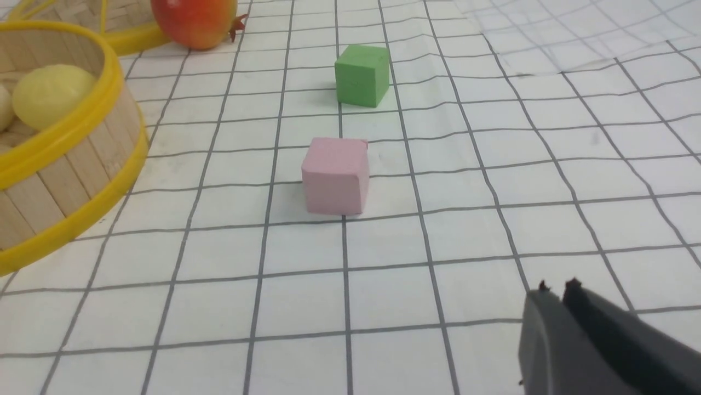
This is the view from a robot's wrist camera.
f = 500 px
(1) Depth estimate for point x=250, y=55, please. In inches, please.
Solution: roughly 18.6in
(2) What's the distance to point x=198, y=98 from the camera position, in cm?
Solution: roughly 42.1cm
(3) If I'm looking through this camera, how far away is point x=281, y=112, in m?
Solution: roughly 0.399m
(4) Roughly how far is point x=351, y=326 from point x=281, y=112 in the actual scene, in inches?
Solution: roughly 8.3in
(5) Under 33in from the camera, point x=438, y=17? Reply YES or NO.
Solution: YES
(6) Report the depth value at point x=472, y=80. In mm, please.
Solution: roughly 418mm
